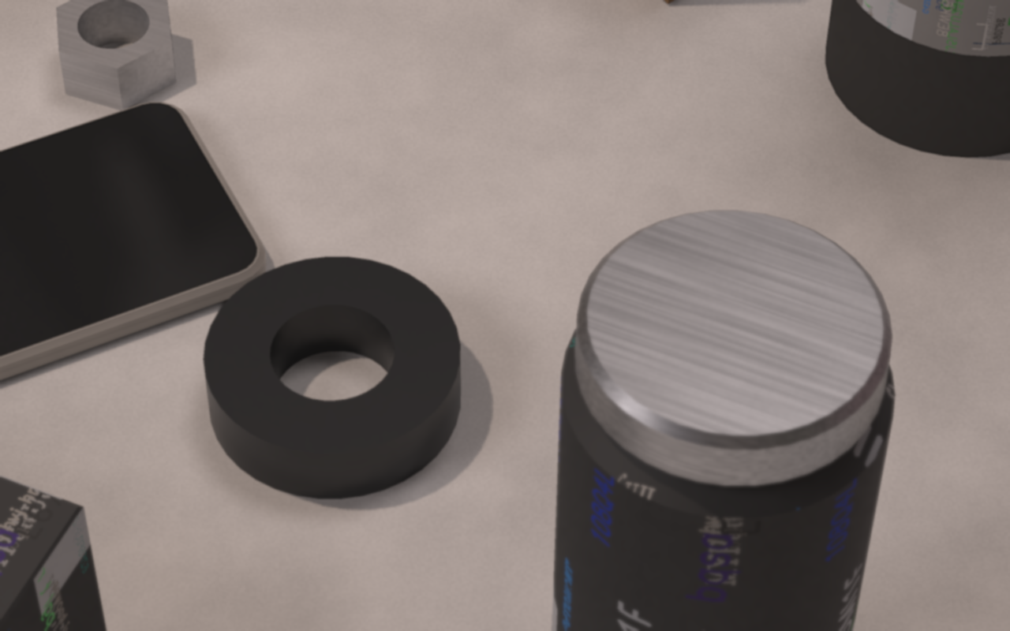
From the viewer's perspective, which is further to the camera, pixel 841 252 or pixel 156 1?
pixel 156 1

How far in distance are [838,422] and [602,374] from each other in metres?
0.05

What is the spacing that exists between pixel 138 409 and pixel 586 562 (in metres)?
0.19

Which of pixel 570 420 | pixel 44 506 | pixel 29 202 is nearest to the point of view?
pixel 570 420

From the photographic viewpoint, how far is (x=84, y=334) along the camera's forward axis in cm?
71.0

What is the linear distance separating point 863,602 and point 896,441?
0.172 feet

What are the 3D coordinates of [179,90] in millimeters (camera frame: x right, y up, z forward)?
(-94, 65, 780)

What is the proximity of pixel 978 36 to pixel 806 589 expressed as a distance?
23.8 cm

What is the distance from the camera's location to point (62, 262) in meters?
0.72

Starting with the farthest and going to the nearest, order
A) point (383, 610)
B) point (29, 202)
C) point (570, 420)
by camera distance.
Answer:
point (29, 202)
point (383, 610)
point (570, 420)

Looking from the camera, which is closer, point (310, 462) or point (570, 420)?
point (570, 420)

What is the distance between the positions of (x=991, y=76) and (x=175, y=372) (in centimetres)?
23.7

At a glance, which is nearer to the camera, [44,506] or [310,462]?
[44,506]

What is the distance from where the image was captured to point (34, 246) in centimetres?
72.9

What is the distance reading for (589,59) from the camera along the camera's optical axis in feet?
2.59

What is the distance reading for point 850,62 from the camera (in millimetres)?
765

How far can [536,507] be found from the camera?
683 mm

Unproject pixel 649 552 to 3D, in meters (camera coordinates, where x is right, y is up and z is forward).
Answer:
(0.028, -0.047, 0.532)

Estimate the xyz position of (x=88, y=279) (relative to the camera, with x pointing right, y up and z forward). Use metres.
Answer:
(-0.112, 0.010, 0.721)

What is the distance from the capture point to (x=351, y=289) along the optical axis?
70.5 cm

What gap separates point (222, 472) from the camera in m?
0.69

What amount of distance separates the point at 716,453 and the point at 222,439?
0.22 meters

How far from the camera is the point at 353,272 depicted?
709mm
